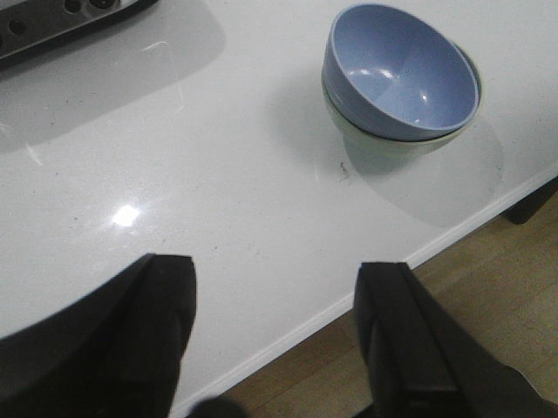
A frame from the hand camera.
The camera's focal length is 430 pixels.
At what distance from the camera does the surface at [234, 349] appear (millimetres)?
about 316 mm

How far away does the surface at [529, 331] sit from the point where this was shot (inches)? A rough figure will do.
about 41 in

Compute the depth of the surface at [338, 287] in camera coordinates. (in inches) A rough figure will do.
about 13 in

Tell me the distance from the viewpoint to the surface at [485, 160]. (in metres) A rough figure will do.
about 0.39 m

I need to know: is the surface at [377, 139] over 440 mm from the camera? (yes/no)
no

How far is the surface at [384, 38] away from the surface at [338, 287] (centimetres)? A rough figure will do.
about 23 cm

